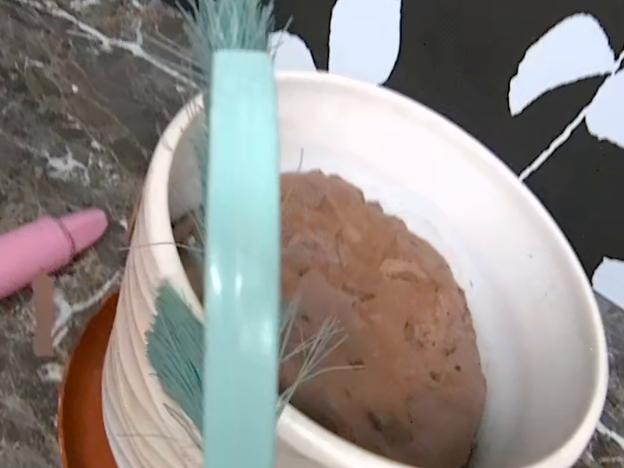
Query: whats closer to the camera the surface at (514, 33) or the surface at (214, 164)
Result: The surface at (214, 164).
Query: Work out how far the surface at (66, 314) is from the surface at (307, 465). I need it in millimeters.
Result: 233 millimeters.
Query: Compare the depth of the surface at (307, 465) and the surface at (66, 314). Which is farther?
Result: The surface at (66, 314).
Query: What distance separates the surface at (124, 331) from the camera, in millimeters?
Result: 242 millimeters.
